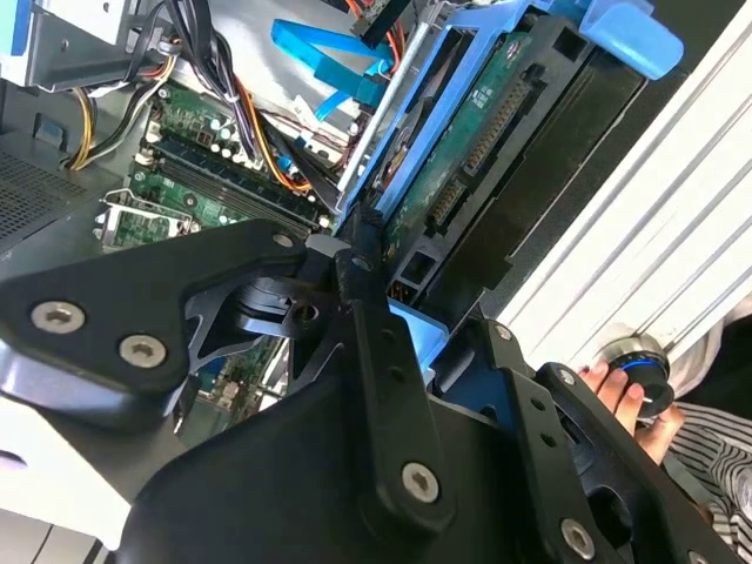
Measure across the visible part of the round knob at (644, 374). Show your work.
Physical span ~ 7.7 cm
Edges: (619, 336), (666, 407)
Apparent span = sqrt((666 - 619)**2 + (407 - 336)**2) = 85 px
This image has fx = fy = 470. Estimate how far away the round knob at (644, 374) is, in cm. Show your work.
Distance = focal length * physical span / apparent span = 470 * 7.7 / 85 = 42.6 cm
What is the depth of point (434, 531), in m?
0.061
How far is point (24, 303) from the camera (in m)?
0.066
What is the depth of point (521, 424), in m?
0.089
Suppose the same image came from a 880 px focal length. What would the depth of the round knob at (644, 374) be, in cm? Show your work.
Distance = focal length * physical span / apparent span = 880 * 7.7 / 85 = 79.7 cm
